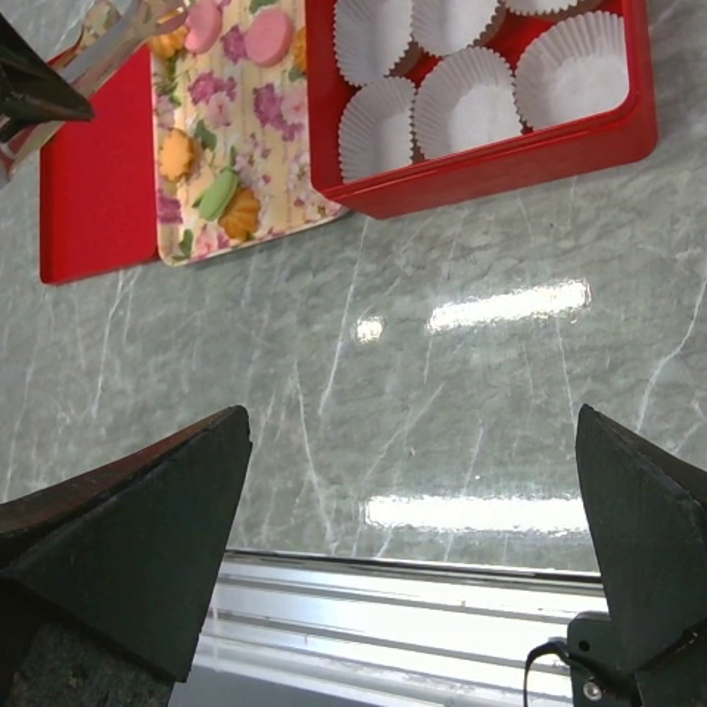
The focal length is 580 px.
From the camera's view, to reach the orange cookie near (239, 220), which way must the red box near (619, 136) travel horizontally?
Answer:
left
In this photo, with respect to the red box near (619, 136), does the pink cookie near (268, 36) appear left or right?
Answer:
left
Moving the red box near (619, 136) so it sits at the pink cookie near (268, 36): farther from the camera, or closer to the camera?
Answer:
farther
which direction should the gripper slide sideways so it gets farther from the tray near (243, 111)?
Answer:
right
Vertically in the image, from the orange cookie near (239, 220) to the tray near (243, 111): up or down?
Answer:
up
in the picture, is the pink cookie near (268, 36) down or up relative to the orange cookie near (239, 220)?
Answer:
up
